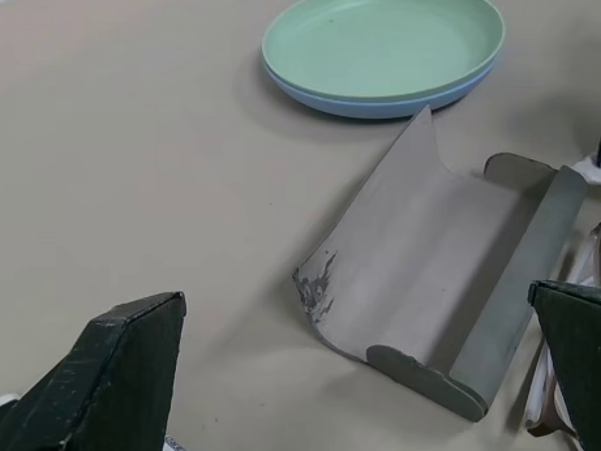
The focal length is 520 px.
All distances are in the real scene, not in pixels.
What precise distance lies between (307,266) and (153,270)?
0.099 metres

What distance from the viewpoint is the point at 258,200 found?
0.322 m

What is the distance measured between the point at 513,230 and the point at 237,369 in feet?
0.546

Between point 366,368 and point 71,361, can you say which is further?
point 366,368

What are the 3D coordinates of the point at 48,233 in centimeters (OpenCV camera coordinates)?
(-15.6, 0.5, 31.8)

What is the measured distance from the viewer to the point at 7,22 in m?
0.532

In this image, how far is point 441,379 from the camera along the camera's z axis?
211mm

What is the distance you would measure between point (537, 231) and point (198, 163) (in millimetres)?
215

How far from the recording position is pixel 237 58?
44.2 cm

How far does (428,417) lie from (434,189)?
140mm

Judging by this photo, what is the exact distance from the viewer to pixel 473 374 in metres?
0.209

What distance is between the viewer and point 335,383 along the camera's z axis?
0.770 feet

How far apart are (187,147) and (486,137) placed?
20.4 centimetres

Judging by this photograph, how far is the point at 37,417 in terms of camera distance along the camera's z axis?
60mm

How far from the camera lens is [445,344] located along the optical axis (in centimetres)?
24.3

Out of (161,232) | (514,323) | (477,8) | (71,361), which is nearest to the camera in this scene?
(71,361)

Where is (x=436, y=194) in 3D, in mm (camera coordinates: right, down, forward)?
(81, -18, 307)

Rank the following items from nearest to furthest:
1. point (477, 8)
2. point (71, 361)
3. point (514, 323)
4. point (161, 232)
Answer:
point (71, 361) < point (514, 323) < point (161, 232) < point (477, 8)

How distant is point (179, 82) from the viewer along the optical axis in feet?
1.386

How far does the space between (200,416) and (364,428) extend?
0.241 feet

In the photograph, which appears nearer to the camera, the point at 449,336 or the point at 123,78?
the point at 449,336

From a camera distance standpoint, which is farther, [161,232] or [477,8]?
[477,8]

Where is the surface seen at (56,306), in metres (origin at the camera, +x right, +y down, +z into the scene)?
(-0.134, 0.045, 0.281)
